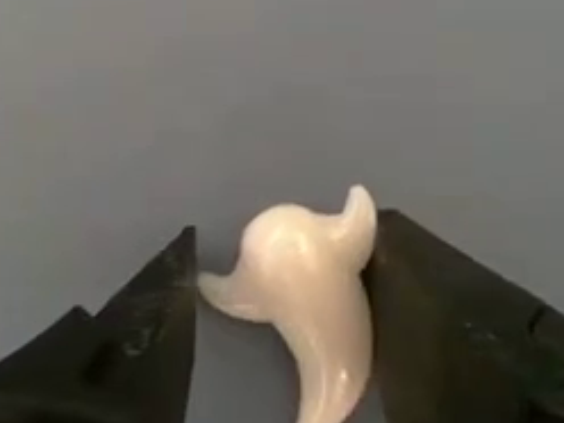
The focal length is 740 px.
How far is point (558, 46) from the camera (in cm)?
11.2
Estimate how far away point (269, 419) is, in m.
0.098
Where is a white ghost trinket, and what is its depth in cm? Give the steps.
Pixel: (289, 287)
Opposite edges: (265, 213), (368, 374)
Size in pixels = √((368 - 265)² + (374 - 213)²) = 191 px
Actual size ≈ 2.4 cm
Depth = focal length · actual size / size in pixels = 740 · 2.4 / 191 = 9.3 cm
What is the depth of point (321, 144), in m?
0.109
